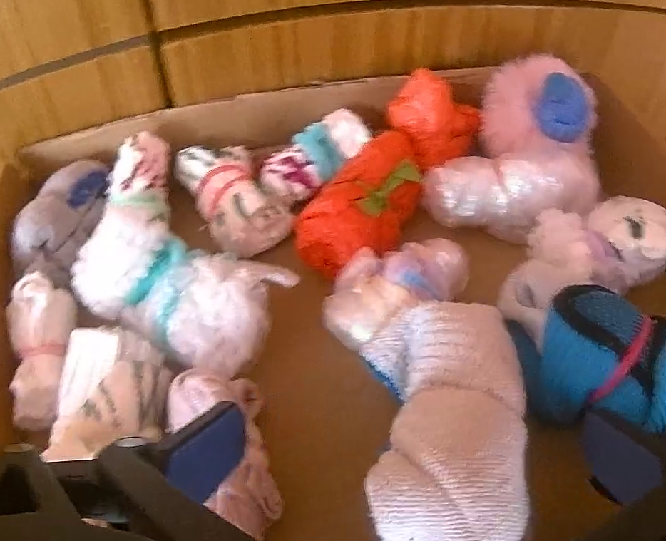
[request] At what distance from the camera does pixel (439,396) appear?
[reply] around 155 mm
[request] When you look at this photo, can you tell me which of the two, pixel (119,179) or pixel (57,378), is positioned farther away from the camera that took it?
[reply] pixel (119,179)
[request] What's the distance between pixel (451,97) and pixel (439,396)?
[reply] around 149 mm
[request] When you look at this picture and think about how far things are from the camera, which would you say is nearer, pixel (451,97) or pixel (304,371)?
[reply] pixel (304,371)
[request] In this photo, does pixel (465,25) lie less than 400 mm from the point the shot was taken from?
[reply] yes
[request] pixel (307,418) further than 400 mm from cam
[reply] no
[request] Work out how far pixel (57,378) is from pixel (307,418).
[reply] around 102 mm
